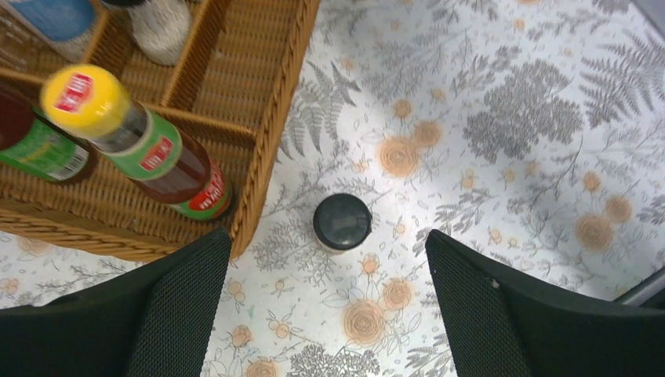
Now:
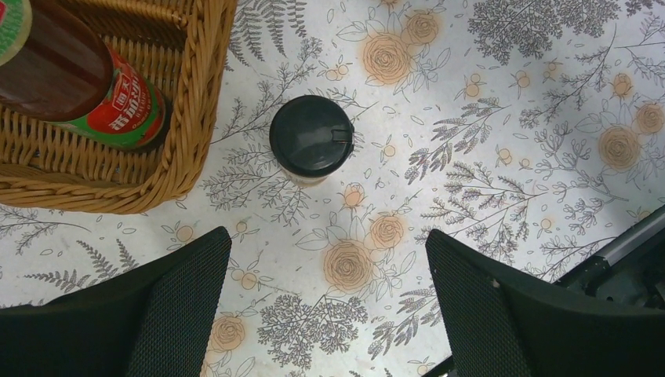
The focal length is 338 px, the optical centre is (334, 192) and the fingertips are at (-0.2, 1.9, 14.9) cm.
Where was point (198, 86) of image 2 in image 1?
[261, 179]
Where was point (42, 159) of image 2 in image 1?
[138, 225]
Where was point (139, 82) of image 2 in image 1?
[221, 176]
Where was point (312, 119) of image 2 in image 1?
[343, 210]
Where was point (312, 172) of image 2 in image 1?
[340, 246]
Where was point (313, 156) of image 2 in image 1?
[342, 235]
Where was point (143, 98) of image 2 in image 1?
[222, 186]
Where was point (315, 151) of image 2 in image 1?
[344, 232]
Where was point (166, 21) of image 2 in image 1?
[242, 133]
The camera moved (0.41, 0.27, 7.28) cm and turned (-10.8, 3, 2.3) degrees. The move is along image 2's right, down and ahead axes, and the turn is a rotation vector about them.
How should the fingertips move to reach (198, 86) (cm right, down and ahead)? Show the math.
Same point in image 1: (261, 179)
Lens distortion: small
Corrected for the turn = (261, 179) rotated by (10.8, -3, -2.3) degrees = (238, 117)
Disparity in x = 238 - 198 = 40 px
Pixels from centre = 238 - 334 = -96 px
Depth = (focal length * move right - pixels from centre * move ahead) / disparity = (338 * 0.41 - (-96) * 7.28) / 40 = (138.58 - (-698.88)) / 40 = 837.46 / 40 = 20.9 cm
Right of the camera = (x - centre x) * depth / focal length = (198 - 334) * 20.9 / 338 = -8.4 cm
Down from the camera = (y - centre y) * depth / focal length = (86 - 192) * 20.9 / 338 = -6.6 cm
From the fingertips = (right, down, depth) - fingertips = (-8.4, -6.6, 20.9) - (-0.2, 1.9, 14.9) = (-8.2, -8.5, 6.0) cm
If I closed now, would that point be between the fingertips? no
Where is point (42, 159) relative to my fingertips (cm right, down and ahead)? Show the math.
Same point in image 1: (138, 225)
Lens distortion: small
Corrected for the turn = (138, 225) rotated by (10.8, -3, -2.3) degrees = (114, 170)
Disparity in x = 114 - 42 = 72 px
Pixels from centre = 114 - 334 = -220 px
Depth = (focal length * move right - pixels from centre * move ahead) / disparity = (338 * 0.41 - (-220) * 7.28) / 72 = (138.58 - (-1601.6)) / 72 = 1740.18 / 72 = 24.2 cm
Right of the camera ≈ -21.2 cm
Down from the camera ≈ -2.3 cm
From the fingertips = (right, down, depth) - fingertips = (-21.2, -2.3, 24.2) - (-0.2, 1.9, 14.9) = (-21.0, -4.2, 9.3) cm
If I closed now, would that point be between the fingertips? no
